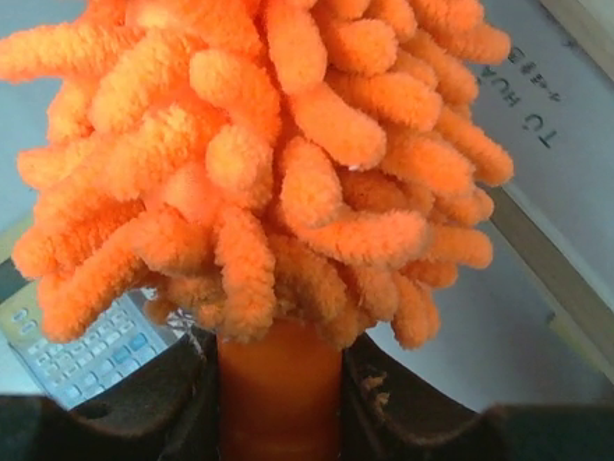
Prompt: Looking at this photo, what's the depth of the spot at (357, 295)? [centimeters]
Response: It's roughly 9.5 centimeters from the lens.

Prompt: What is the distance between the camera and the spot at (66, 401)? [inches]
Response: 13.5 inches or so.

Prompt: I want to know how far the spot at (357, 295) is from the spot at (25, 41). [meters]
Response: My estimate is 0.065 meters.

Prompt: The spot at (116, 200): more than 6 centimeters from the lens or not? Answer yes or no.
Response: yes

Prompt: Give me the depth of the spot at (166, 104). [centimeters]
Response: Estimated at 7.9 centimeters.

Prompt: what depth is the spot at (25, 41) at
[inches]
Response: The depth is 3.1 inches.

